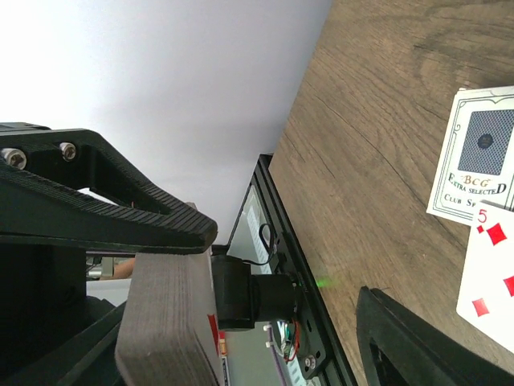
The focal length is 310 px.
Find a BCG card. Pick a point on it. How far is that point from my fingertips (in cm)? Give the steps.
Where the fingertips would meet: at (260, 306), depth: about 9.5 cm
BCG card: at (475, 168), depth: about 20.4 cm
Ahead = object depth - fingertip depth = 20.4 - 9.5 = 10.9 cm
Right of the fingertips: about 14.3 cm
Down from the fingertips: about -5.0 cm
Distance = sqrt(ahead^2 + right^2 + down^2) = sqrt(10.9^2 + 14.3^2 + (-5.0)^2) = 18.7 cm
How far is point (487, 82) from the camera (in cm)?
22.1
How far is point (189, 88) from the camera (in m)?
0.543
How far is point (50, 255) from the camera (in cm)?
12.9
